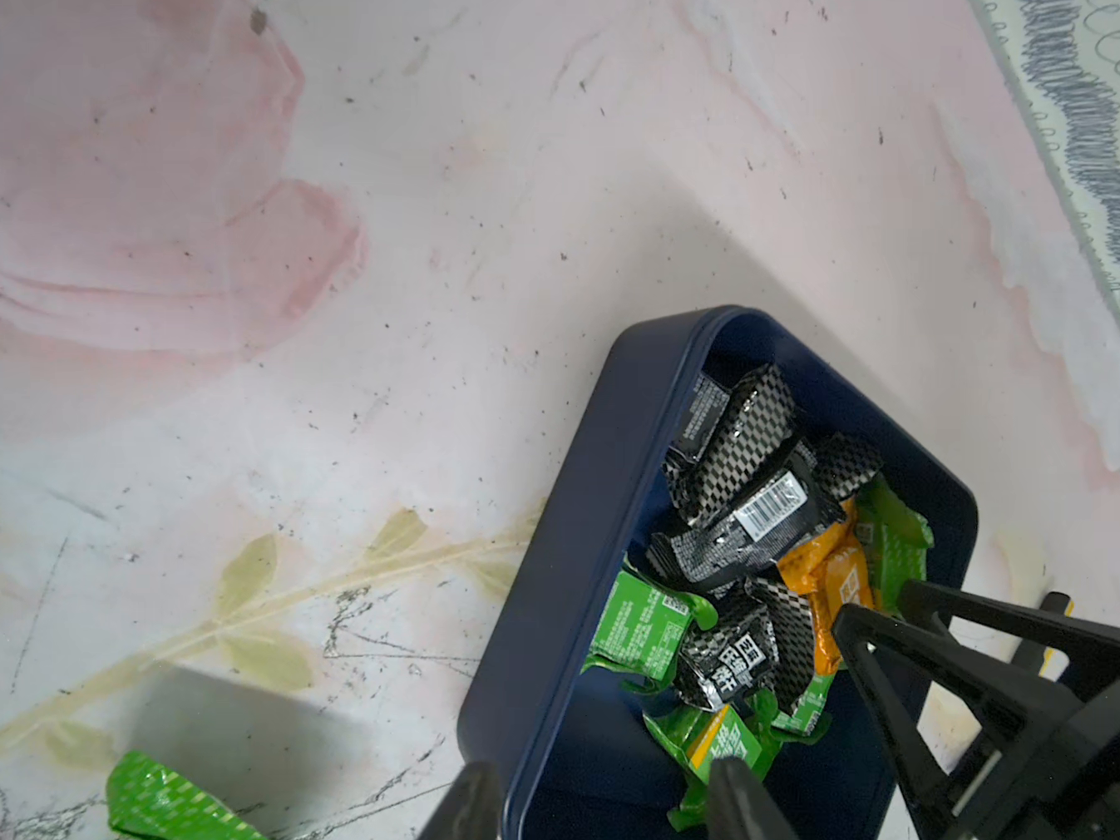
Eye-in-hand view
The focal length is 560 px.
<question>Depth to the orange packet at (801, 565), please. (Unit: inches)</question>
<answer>9.7 inches</answer>
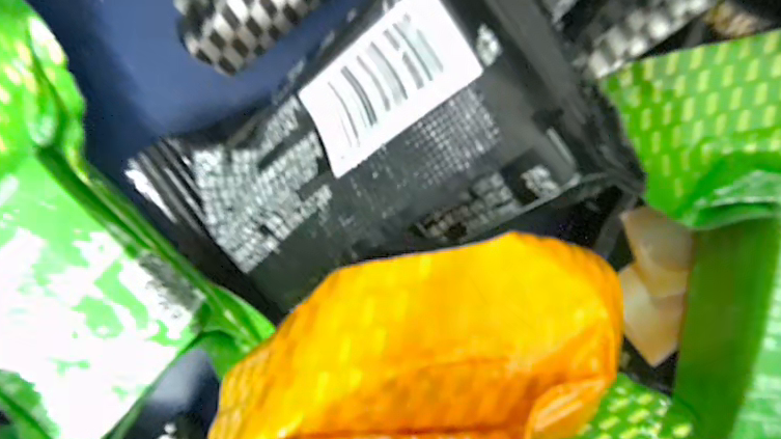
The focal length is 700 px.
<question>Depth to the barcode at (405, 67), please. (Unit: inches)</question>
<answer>3.9 inches</answer>
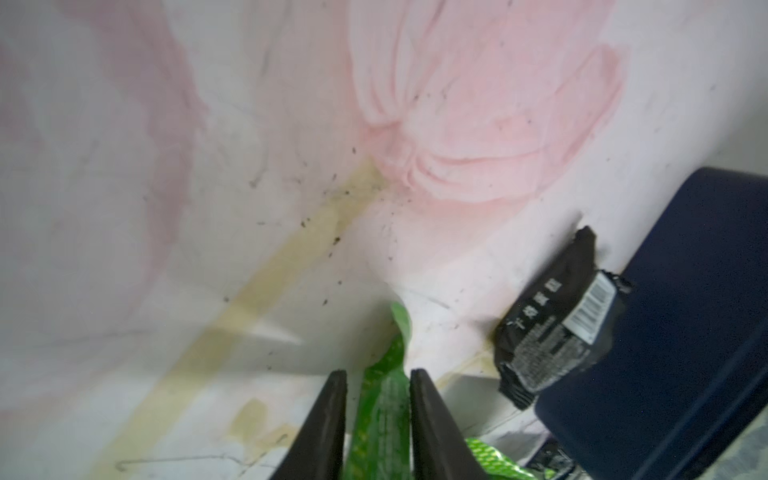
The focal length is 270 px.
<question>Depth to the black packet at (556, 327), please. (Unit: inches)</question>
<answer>4.8 inches</answer>
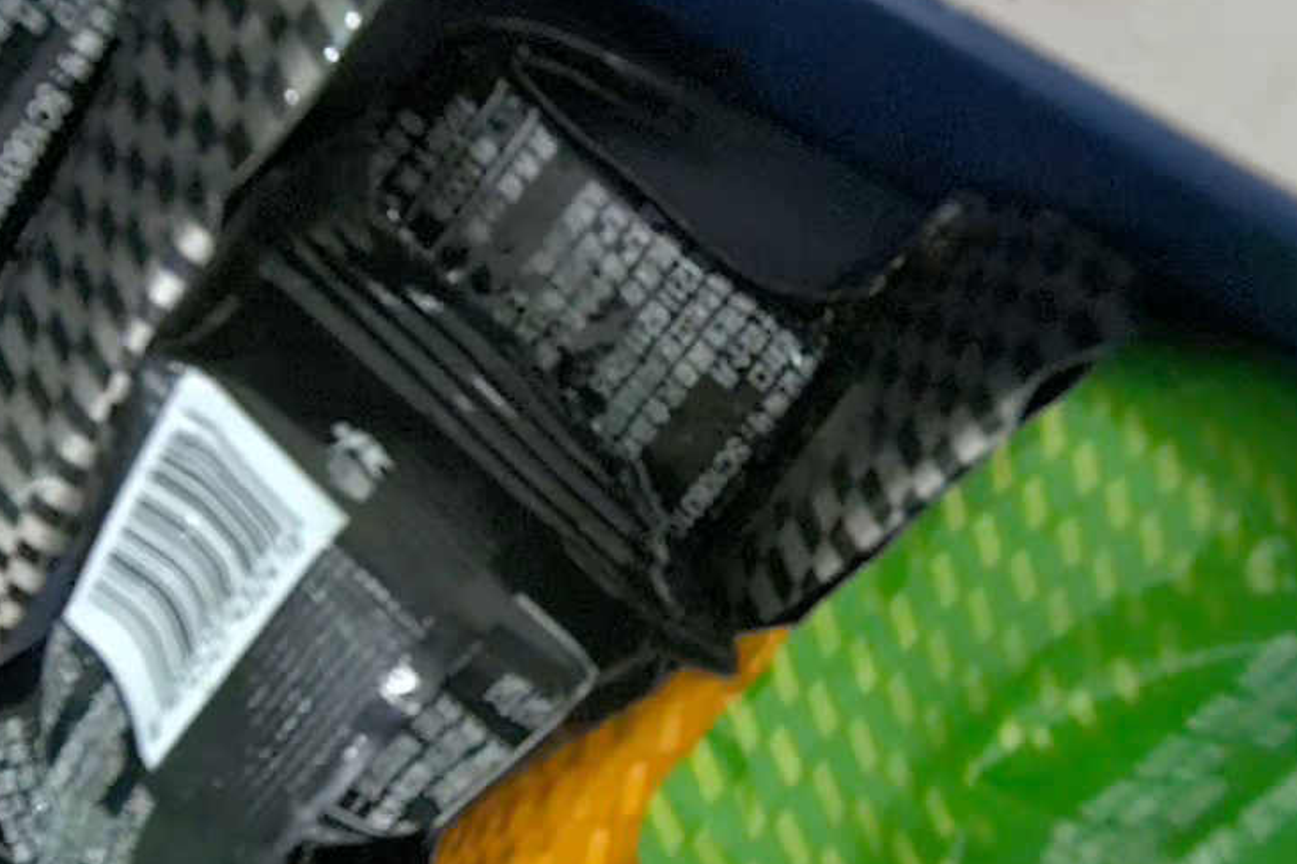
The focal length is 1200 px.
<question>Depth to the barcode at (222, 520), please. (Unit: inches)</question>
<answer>3.4 inches</answer>
